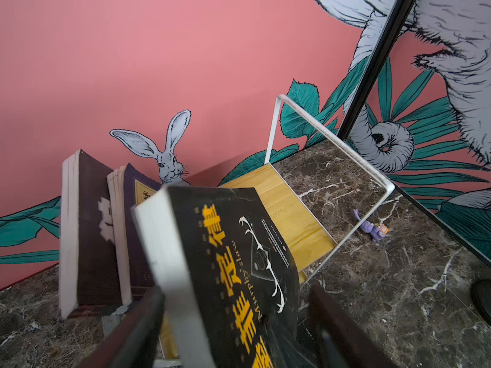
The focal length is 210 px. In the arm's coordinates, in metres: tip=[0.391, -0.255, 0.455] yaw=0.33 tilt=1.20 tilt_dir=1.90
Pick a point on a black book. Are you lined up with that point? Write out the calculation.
Black book: pixel (90, 295)
Where the gripper would land if lowered straight down: (235, 307)
Gap right in the image ≈ -0.092 m
Gap up in the image ≈ 0.010 m
Image right, in the arm's axes = (cos(yaw), sin(yaw)) = (cos(0.33), sin(0.33)) = (0.946, 0.324)
Image up, in the arm's axes = (-sin(yaw), cos(yaw)) = (-0.324, 0.946)
Move = gap right × image right + gap up × image up = -0.092 × (0.946, 0.324) + 0.010 × (-0.324, 0.946) = (-0.090, -0.020) m
Goal = tip + move = (0.391, -0.255) + (-0.090, -0.020) = (0.301, -0.275) m
Distance to move = √((-0.090)² + (-0.020)²) = 0.092 m
Lined up (within 0.02 m)? 0.092 ≥ 0.02, so no
